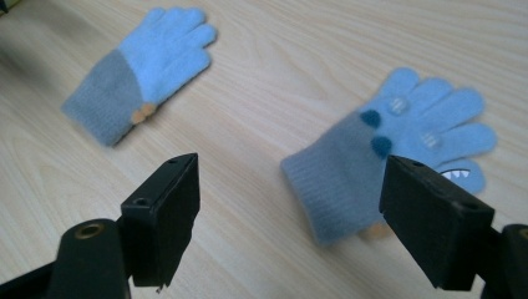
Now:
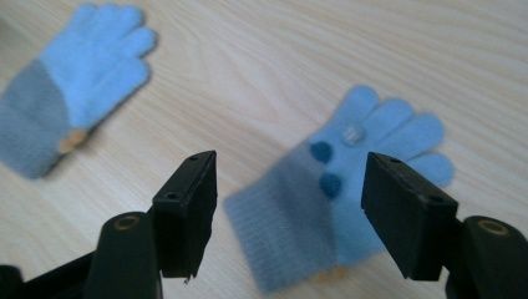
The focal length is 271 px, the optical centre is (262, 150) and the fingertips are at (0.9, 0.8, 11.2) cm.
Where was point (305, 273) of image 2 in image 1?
[362, 224]
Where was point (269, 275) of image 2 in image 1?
[328, 224]
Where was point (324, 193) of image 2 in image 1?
[375, 153]
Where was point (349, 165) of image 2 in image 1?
[397, 130]
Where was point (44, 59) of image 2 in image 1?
[122, 48]
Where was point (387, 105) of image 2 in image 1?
[428, 82]
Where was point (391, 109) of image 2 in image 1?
[432, 85]
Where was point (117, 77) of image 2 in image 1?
[183, 63]
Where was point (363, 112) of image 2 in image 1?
[406, 88]
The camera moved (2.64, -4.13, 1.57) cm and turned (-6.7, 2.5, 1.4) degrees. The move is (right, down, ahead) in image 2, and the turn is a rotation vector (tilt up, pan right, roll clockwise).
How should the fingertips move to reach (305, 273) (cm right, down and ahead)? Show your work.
Match in image 1: (362, 224)
Lens distortion: small
Without the rotation = (362, 224) rotated by (6.7, -2.5, -1.4) degrees = (348, 188)
Shift in y = 188 - 273 = -85 px
Pixels from centre = 188 - 150 = 38 px
Depth = (focal length * move down - pixels from centre * move ahead) / shift = (271 * (-4.13) - 38 * 1.57) / (-85) = (-1119.23 - 59.66) / (-85) = -1178.89 / (-85) = 13.9 cm
Right of the camera = (x - centre x) * depth / focal length = (305 - 262) * 13.9 / 271 = 2.2 cm
Down from the camera = (y - centre y) * depth / focal length = (273 - 150) * 13.9 / 271 = 6.3 cm
From the fingertips = (right, down, depth) - fingertips = (2.2, 6.3, 13.9) - (0.9, 0.8, 11.2) = (1.3, 5.5, 2.7) cm
Would the fingertips close on that exact spot? no
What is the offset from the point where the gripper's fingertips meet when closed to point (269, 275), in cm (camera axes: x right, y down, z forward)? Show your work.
Match in image 1: (328, 224)
Lens distortion: small
Without the rotation = (328, 224) rotated by (6.7, -2.5, -1.4) degrees = (316, 189)
Shift in y = 189 - 275 = -86 px
Pixels from centre = 189 - 150 = 39 px
Depth = (focal length * move down - pixels from centre * move ahead) / shift = (271 * (-4.13) - 39 * 1.57) / (-86) = (-1119.23 - 61.23) / (-86) = -1180.46 / (-86) = 13.7 cm
Right of the camera = (x - centre x) * depth / focal length = (269 - 262) * 13.7 / 271 = 0.4 cm
Down from the camera = (y - centre y) * depth / focal length = (275 - 150) * 13.7 / 271 = 6.3 cm
From the fingertips = (right, down, depth) - fingertips = (0.4, 6.3, 13.7) - (0.9, 0.8, 11.2) = (-0.5, 5.5, 2.5) cm
Would the fingertips close on that exact spot? no
